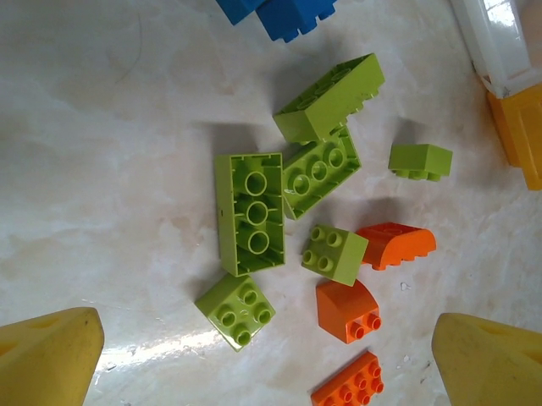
In pixel coordinates with the origin at the top-left and y increasing downward, which has the larger y value: the small green lego located at (x=424, y=161) or the small green brick located at (x=235, y=306)?
the small green brick
If the long green brick located at (x=249, y=179) were nudged slightly to the right from the camera's view, would the long green brick located at (x=249, y=179) and the small green lego located at (x=424, y=161) end up closer together or further apart?
closer together
In a copy of this image mirrored left-to-right, is the small green lego located at (x=424, y=161) to the right or left of the small green brick located at (x=235, y=306)?
left
Suppose the image is a map with north at the top. Is the small green brick located at (x=235, y=306) north of the small green lego located at (x=424, y=161)?
no
